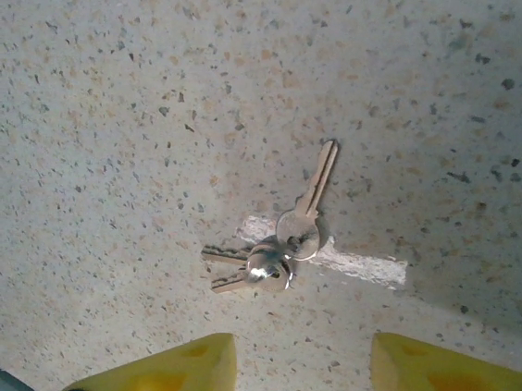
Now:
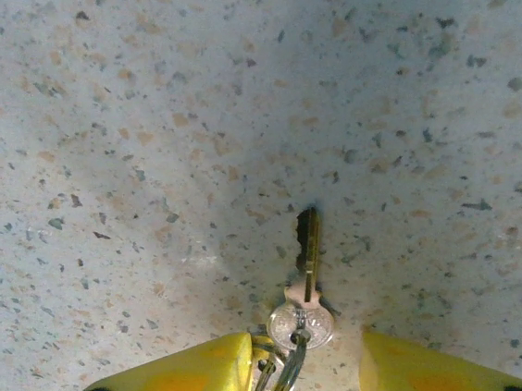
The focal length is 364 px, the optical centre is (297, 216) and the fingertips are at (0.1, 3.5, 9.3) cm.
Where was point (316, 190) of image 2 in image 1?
[343, 132]
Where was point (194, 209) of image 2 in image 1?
[256, 124]
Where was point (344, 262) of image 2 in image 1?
[348, 196]
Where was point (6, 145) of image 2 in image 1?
[152, 46]
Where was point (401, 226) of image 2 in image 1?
[397, 178]
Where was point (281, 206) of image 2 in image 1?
[316, 138]
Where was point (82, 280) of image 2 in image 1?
[166, 159]
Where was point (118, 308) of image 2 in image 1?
[182, 188]
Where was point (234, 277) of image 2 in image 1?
[267, 186]
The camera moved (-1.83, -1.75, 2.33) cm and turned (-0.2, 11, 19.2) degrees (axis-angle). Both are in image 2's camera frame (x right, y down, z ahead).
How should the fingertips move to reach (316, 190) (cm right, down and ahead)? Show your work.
In image 1: (343, 132)
Lens distortion: small
With the camera's turn undone = (343, 132) rotated by (0.2, -11, -19.2) degrees = (244, 132)
Disparity in x = 244 − 316 = -72 px
Pixels from centre = 244 − 297 = -53 px
Depth = (focal length × move right − pixels from centre × move ahead) / disparity = (364 × (-1.83) − (-53) × 2.33) / (-72) = (-666.12 − (-123.49)) / (-72) = -542.63 / (-72) = 7.5 cm
Right of the camera = (x − centre x) × depth / focal length = (316 − 297) × 7.5 / 364 = 0.4 cm
Down from the camera = (y − centre y) × depth / focal length = (190 − 216) × 7.5 / 364 = -0.5 cm
Offset = (right, down, depth) − fingertips = (0.4, -0.5, 7.5) − (0.1, 3.5, 9.3) = (0.3, -4.0, -1.8) cm
Would the fingertips close on that exact spot? no
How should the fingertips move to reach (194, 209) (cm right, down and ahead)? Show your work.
In image 1: (256, 124)
Lens distortion: small
With the camera's turn undone = (256, 124) rotated by (0.2, -11, -19.2) degrees = (154, 150)
Disparity in y = 150 − 209 = -59 px
Pixels from centre = 150 − 216 = -66 px
Depth = (focal length × move down − pixels from centre × move ahead) / disparity = (364 × (-1.75) − (-66) × 2.33) / (-59) = (-637 − (-153.78)) / (-59) = -483.22 / (-59) = 8.2 cm
Right of the camera = (x − centre x) × depth / focal length = (194 − 297) × 8.2 / 364 = -2.3 cm
Down from the camera = (y − centre y) × depth / focal length = (209 − 216) × 8.2 / 364 = -0.2 cm
Offset = (right, down, depth) − fingertips = (-2.3, -0.2, 8.2) − (0.1, 3.5, 9.3) = (-2.4, -3.7, -1.1) cm
Would the fingertips close on that exact spot? no
